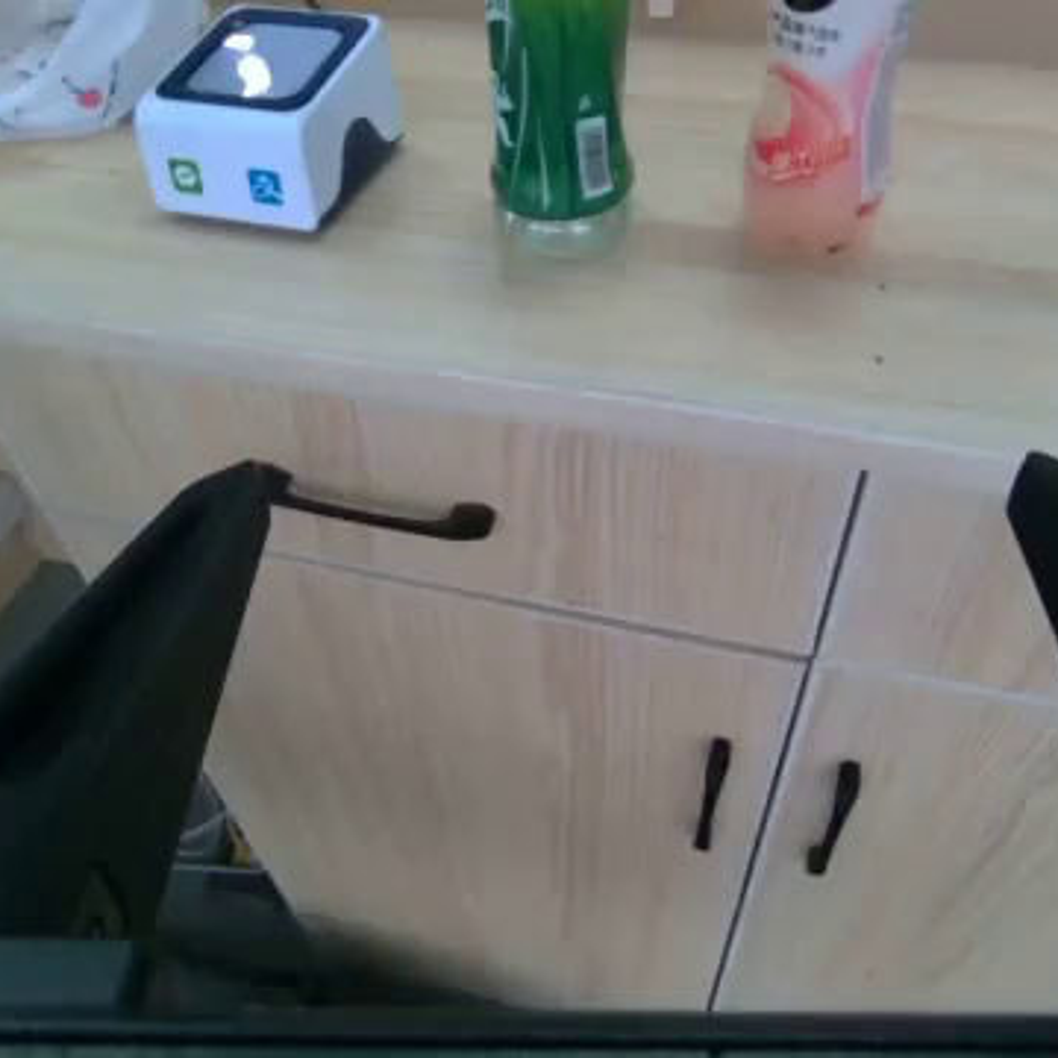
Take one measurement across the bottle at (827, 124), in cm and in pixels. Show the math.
Real size: about 6.0 cm
Edge pixels: (758, 116), (892, 133)
Apparent size = sqrt((892 - 758)^2 + (133 - 116)^2) = 135 px
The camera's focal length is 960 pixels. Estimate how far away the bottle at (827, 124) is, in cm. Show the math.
Depth = focal length * real size / apparent size = 960 * 6.0 / 135 = 42.7 cm
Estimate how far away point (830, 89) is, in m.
0.401
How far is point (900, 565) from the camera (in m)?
0.426
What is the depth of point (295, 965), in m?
1.277
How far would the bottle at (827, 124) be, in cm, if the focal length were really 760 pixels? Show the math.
Depth = focal length * real size / apparent size = 760 * 6.0 / 135 = 33.8 cm
